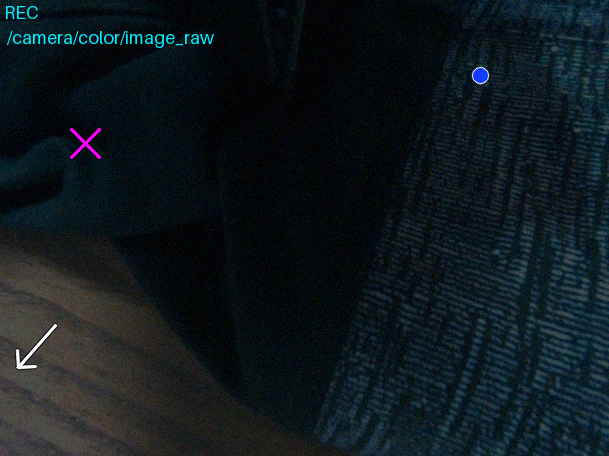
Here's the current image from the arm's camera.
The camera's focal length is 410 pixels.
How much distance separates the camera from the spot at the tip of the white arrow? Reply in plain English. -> Measured from the camera, the spot at the tip of the white arrow is 113 mm away.
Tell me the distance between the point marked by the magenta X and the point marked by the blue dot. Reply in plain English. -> A string stretched from the point marked by the magenta X to the point marked by the blue dot would measure 96 mm.
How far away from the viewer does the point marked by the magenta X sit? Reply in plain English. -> Along the camera's viewing axis, the point marked by the magenta X is 106 mm out.
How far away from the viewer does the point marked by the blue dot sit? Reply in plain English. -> Relative to the camera, the point marked by the blue dot sits at a depth of 81 mm.
